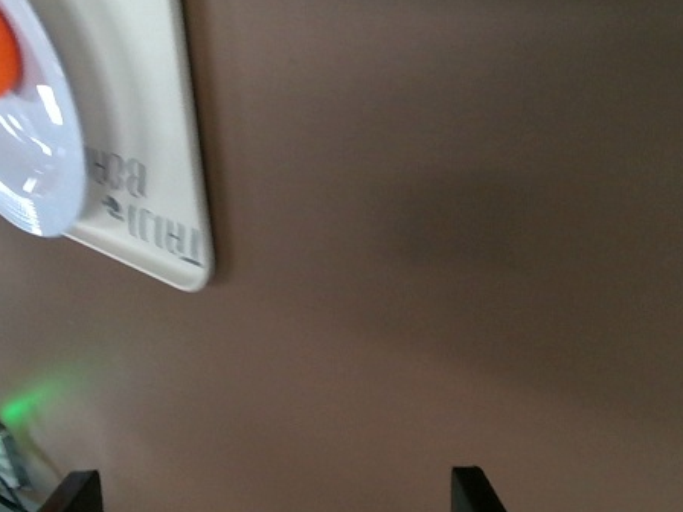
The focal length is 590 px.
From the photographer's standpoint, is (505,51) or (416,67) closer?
(505,51)

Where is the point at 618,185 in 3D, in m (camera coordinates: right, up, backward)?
(0.104, 0.027, -0.225)

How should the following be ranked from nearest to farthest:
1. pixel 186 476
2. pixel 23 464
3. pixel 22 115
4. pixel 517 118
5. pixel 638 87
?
pixel 638 87 → pixel 517 118 → pixel 22 115 → pixel 186 476 → pixel 23 464

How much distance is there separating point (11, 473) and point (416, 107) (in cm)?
104.2

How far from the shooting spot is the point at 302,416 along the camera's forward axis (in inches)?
16.45

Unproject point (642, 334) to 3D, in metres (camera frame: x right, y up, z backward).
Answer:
(0.124, -0.032, -0.246)

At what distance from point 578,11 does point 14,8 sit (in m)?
0.341

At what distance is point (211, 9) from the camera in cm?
30.0

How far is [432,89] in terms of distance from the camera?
0.251m

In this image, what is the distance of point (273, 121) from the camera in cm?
30.9

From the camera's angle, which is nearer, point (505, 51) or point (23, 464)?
point (505, 51)

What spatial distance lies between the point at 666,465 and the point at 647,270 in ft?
0.321

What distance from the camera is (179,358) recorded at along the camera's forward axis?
48.6cm

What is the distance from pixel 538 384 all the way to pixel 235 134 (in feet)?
0.678

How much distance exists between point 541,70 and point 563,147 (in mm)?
30

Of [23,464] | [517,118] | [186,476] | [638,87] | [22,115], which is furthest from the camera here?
[23,464]

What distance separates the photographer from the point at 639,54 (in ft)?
0.663

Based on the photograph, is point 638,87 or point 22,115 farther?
point 22,115

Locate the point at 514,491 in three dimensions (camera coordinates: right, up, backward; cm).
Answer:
(9.6, -13.1, -33.0)

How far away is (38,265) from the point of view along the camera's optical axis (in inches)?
22.27

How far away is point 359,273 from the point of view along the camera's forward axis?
323 millimetres

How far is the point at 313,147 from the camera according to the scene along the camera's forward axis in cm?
30.2

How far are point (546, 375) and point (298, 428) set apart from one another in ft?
0.680
